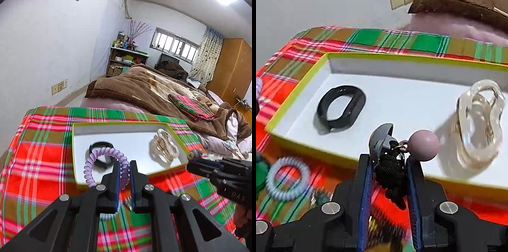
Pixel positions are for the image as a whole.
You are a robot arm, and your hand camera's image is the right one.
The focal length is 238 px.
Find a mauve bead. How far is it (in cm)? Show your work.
Position in the image: (424, 146)
Opposite edges: (414, 132), (432, 158)
Span in the image = √((432 - 414)² + (158 - 132)²) = 32 px
Physical span ≈ 1.6 cm
Distance from the camera = focal length · physical span / span in the image = 238 · 1.6 / 32 = 11.9 cm
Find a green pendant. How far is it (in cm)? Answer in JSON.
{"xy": [256, 172], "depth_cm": 24.6}
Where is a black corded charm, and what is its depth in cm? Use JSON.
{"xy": [391, 178], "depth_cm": 11.0}
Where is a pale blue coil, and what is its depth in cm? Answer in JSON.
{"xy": [287, 178], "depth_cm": 23.6}
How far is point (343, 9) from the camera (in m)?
1.012
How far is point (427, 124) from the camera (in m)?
0.254
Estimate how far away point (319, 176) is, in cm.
23.0
